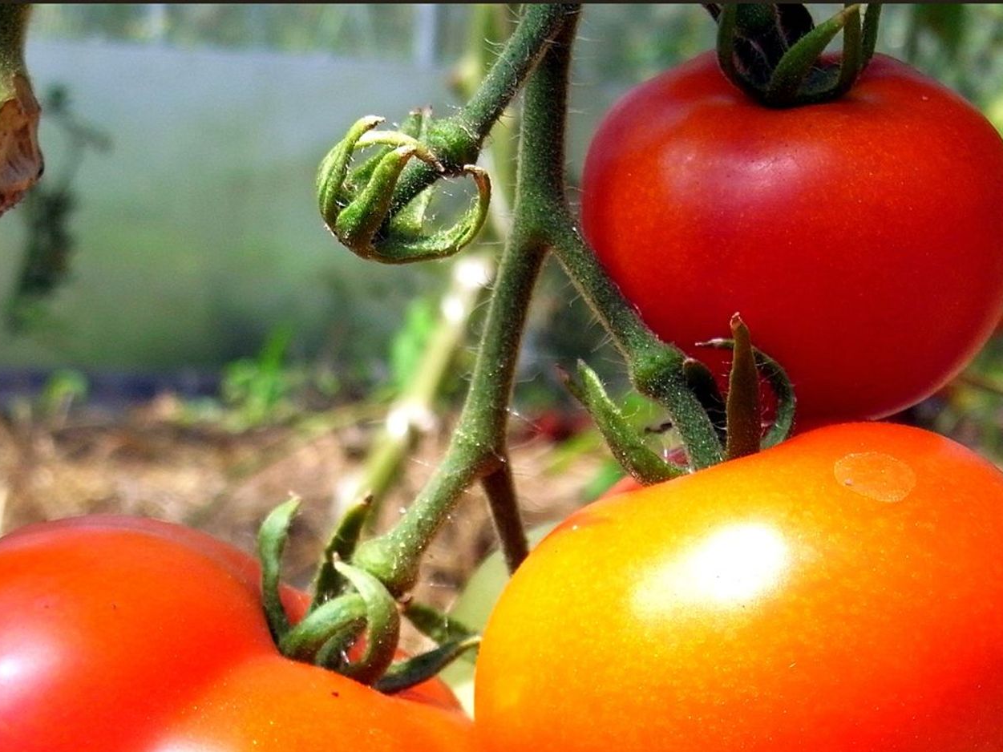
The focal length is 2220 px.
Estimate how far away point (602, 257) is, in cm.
26.2
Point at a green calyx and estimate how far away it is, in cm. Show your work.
Position in the image: (349, 611)
Edges: (257, 539), (433, 676)
Size in pixels = √((433 - 257)² + (676 - 539)²) = 223 px
Physical size ≈ 2.7 cm
Depth = focal length × physical size / size in pixels = 2220 × 2.7 / 223 = 26.9 cm
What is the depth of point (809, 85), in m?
0.260
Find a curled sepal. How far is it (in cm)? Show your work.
Position in the image: (380, 201)
Edges: (322, 161), (476, 235)
Size in pixels = √((476 - 322)² + (235 - 161)²) = 171 px
Physical size ≈ 1.8 cm
Depth = focal length × physical size / size in pixels = 2220 × 1.8 / 171 = 23.4 cm
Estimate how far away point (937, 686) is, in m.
0.226
